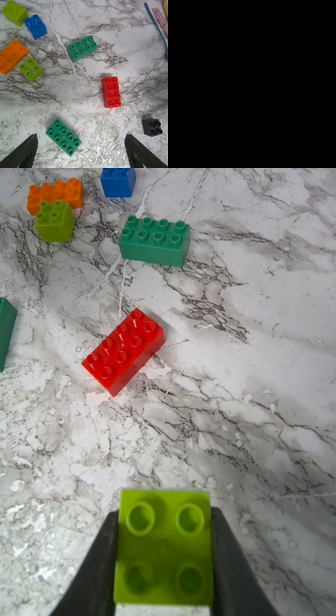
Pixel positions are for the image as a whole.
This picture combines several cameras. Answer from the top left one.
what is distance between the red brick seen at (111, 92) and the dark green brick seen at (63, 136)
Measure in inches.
4.9 inches

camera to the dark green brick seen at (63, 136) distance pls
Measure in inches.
6.6 inches

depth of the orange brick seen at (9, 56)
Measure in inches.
6.8 inches

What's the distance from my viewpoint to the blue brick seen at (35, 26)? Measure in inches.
7.2 inches

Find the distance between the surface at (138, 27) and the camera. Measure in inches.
10.9 inches

